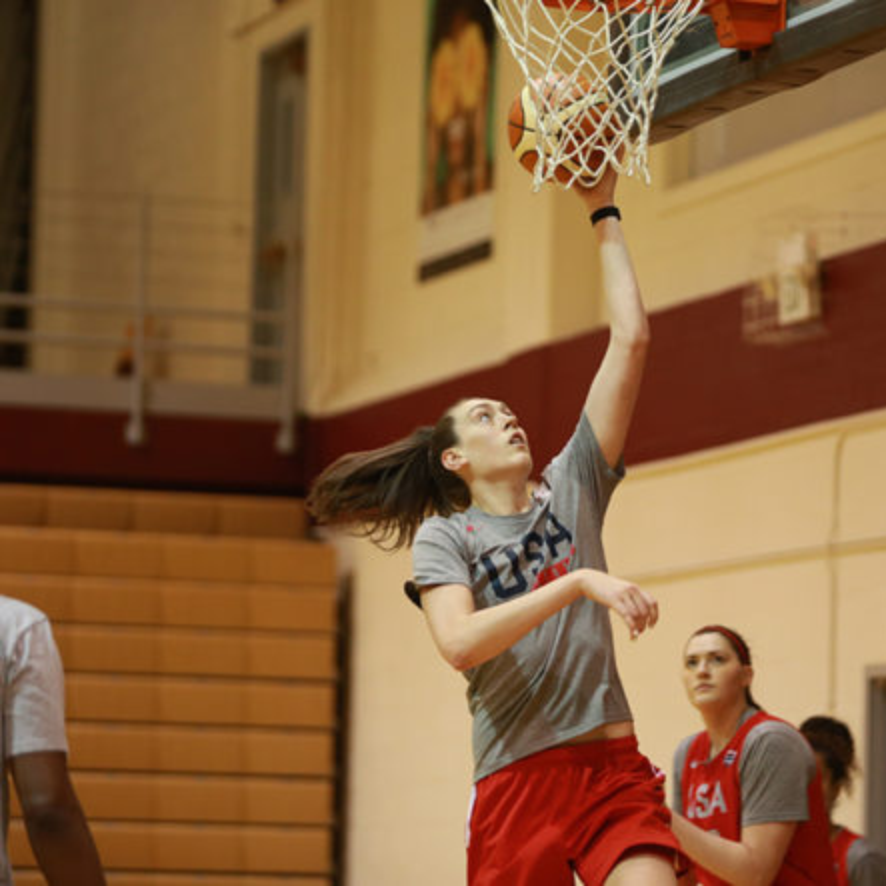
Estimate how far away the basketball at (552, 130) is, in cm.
807.7
